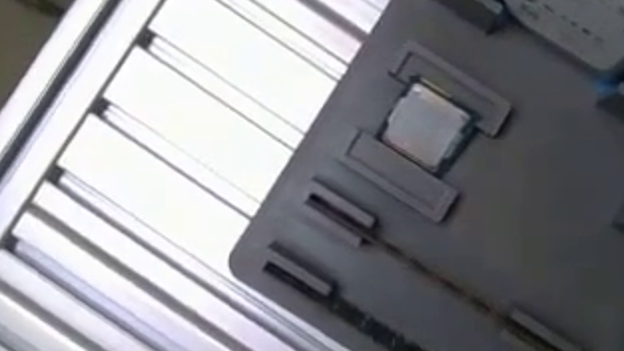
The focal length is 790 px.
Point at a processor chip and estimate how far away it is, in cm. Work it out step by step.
Location: (425, 128)
Opposite edges: (394, 106), (459, 149)
Span in the image = √((459 - 394)² + (149 - 106)²) = 78 px
Real span ≈ 3.6 cm
Distance = focal length × real span / span in the image = 790 × 3.6 / 78 = 36.5 cm
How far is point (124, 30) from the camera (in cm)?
37.6
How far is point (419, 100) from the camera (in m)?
0.361
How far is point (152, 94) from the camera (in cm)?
37.7
